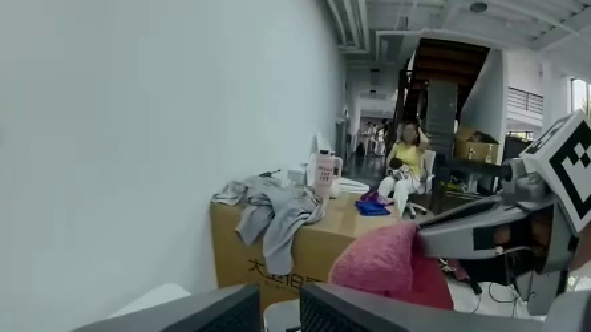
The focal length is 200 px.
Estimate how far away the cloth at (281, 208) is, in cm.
72.0
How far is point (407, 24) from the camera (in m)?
2.101
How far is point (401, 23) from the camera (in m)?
2.109
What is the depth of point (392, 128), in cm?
367.1
